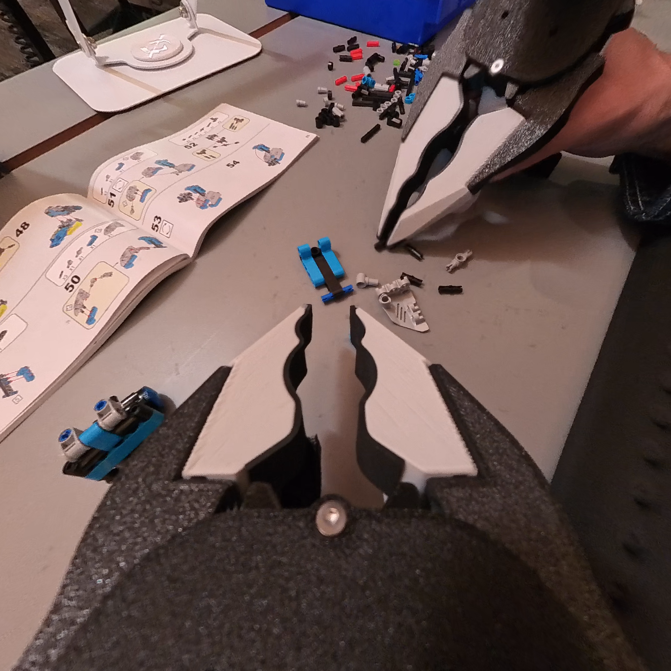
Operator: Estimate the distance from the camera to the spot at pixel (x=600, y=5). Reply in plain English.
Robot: Its depth is about 131 millimetres.
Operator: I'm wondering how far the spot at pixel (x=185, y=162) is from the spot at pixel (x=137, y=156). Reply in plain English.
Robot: 42 millimetres
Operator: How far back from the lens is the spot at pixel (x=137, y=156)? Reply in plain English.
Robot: Depth: 254 millimetres.
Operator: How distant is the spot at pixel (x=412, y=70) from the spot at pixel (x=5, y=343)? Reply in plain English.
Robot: Around 466 millimetres.
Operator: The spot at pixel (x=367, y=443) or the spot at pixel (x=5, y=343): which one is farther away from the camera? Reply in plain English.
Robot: It's the spot at pixel (x=5, y=343).
